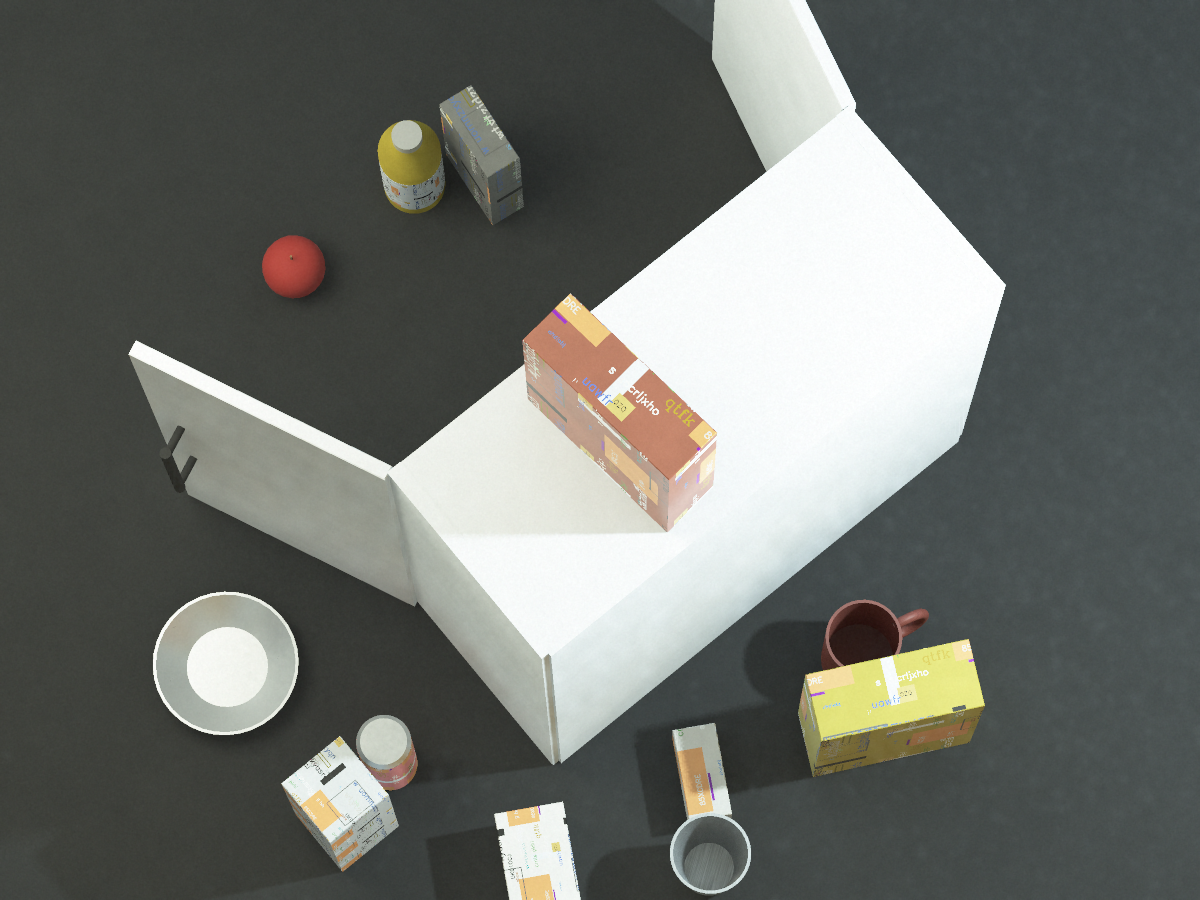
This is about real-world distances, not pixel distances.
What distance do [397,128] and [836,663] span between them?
2.215 ft

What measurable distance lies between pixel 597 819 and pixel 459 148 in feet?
2.215

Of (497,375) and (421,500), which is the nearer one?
(421,500)

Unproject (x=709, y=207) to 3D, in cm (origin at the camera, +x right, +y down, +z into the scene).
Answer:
(11.1, -24.5, 469.3)

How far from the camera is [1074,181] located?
4.697m

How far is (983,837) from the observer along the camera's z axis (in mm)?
4544

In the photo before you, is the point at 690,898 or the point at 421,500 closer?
the point at 421,500

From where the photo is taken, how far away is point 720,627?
4.556m

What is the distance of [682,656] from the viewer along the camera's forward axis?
453.9 centimetres

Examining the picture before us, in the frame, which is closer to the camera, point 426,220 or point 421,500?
point 421,500

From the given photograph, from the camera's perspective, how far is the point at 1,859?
4.546m

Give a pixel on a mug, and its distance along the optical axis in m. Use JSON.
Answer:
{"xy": [866, 633], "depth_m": 4.588}

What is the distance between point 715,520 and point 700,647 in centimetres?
54.9

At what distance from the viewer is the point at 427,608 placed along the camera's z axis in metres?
4.564

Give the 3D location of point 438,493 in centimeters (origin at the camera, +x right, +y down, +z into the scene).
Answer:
(-14.1, 3.8, 404.8)

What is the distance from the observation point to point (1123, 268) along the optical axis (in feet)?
15.339

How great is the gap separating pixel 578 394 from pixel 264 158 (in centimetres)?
94.3

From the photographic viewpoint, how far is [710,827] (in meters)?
4.489
